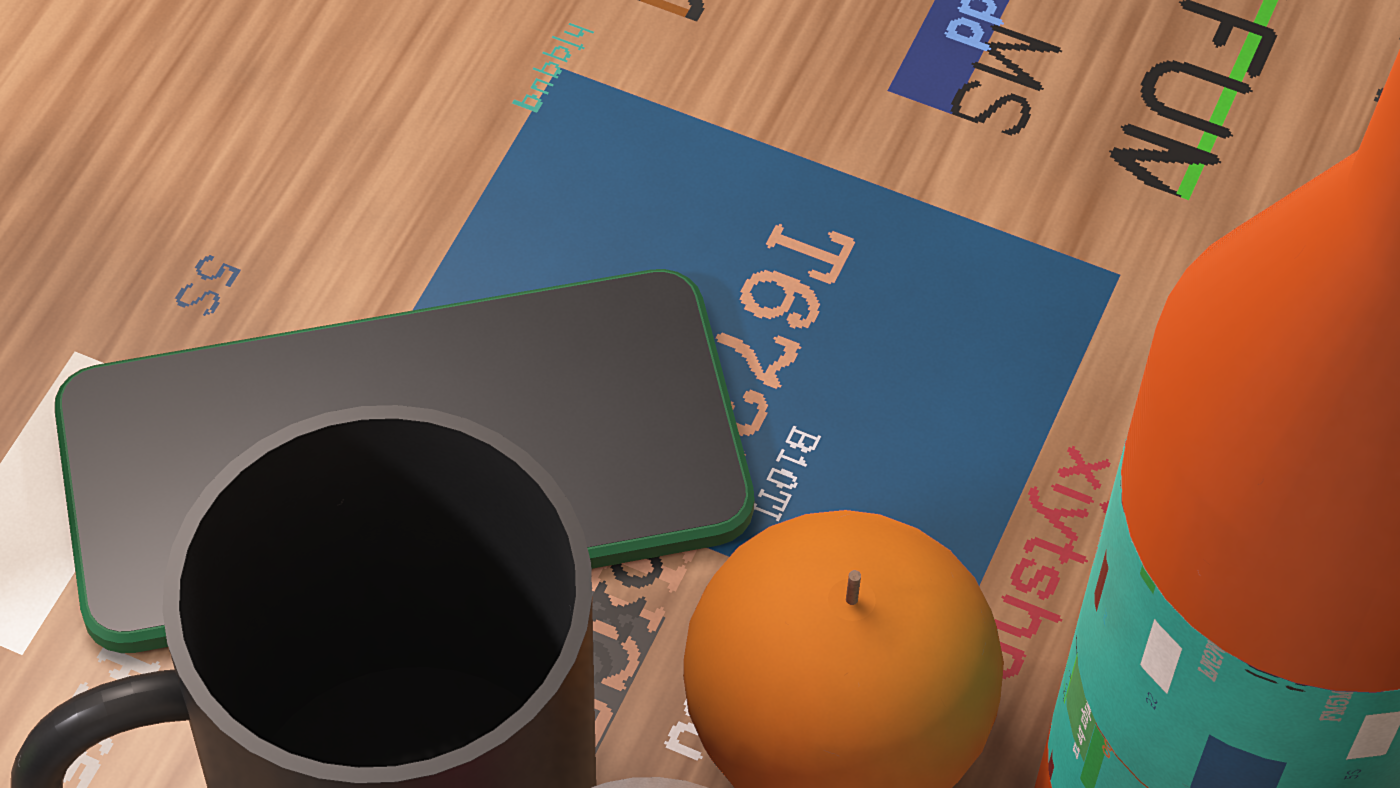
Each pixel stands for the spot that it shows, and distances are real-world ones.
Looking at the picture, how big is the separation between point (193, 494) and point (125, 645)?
39 millimetres

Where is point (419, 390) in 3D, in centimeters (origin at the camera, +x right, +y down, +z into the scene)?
(-6.5, -0.1, 71.2)

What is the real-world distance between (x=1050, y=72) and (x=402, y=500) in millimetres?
239

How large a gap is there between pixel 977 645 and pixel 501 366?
0.145m

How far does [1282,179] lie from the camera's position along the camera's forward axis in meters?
0.759

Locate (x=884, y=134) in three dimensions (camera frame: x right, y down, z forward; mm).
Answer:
(46, -64, 764)

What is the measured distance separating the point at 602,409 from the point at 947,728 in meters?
0.129

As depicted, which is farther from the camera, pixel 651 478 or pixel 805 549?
pixel 651 478

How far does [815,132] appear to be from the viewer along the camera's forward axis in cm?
76.4

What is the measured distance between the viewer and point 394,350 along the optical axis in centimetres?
71.8

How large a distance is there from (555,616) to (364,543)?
43 millimetres

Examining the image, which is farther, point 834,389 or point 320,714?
point 834,389

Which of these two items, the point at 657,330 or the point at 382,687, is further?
the point at 657,330

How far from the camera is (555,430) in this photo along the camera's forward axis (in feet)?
2.320

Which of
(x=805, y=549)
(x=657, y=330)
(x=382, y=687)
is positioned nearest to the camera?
(x=805, y=549)

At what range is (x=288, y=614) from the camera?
63.8 cm

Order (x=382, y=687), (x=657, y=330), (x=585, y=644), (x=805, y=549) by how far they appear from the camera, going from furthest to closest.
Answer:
(x=657, y=330)
(x=382, y=687)
(x=805, y=549)
(x=585, y=644)

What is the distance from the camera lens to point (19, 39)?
775mm

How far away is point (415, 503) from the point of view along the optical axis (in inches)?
24.31

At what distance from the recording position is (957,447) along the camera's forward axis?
716 millimetres

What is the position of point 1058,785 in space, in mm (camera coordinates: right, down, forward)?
(72, 79, 620)

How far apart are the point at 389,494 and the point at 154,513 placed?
10.0 centimetres

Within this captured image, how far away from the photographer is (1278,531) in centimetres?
48.7
